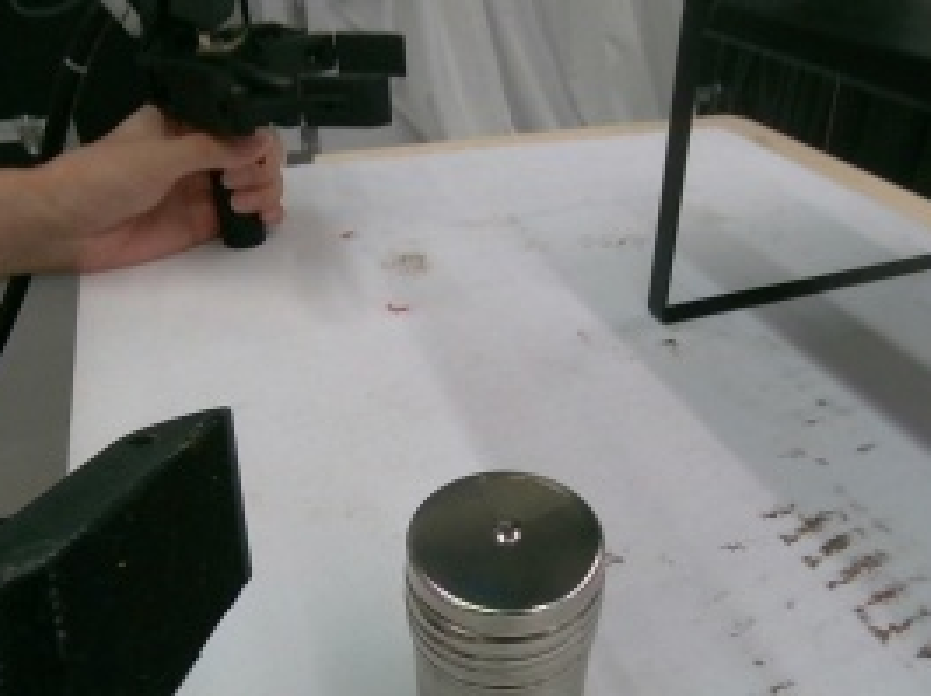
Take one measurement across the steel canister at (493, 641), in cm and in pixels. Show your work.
Actual span: about 3.6 cm
Edge pixels: (414, 641), (593, 641)
Apparent span = 593 - 414 = 179 px
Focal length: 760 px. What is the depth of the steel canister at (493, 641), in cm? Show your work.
Depth = focal length * actual span / apparent span = 760 * 3.6 / 179 = 15.3 cm
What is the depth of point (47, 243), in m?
0.39
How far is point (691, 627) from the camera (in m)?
0.23
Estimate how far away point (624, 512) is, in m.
0.27
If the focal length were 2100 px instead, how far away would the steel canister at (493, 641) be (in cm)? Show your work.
Depth = focal length * actual span / apparent span = 2100 * 3.6 / 179 = 42.2 cm
